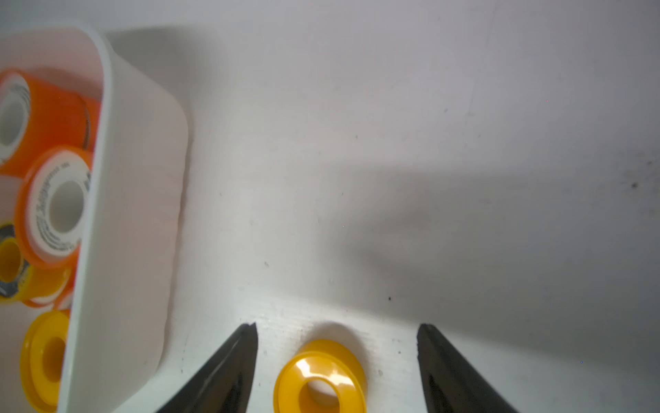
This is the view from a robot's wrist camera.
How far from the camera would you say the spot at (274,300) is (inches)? It's about 6.6 in away.
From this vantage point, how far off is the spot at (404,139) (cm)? Looks like 15.5 cm.
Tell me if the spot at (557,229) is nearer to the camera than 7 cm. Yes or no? no
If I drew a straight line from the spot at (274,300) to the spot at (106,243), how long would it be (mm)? 104 mm or so.
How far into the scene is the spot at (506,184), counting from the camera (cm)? Looks like 13.9 cm.
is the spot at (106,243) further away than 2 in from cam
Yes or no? yes
